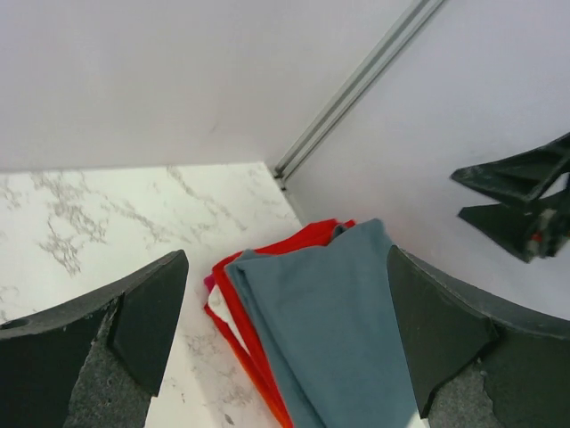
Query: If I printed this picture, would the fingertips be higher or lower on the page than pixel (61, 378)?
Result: The fingertips are higher in the picture.
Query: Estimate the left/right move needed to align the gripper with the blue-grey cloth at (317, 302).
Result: Should be 1.2 inches right.
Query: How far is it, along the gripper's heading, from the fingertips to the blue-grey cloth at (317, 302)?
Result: Approximately 3.0 inches.
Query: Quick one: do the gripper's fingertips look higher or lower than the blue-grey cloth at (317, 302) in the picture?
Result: The gripper's fingertips are higher in the picture.
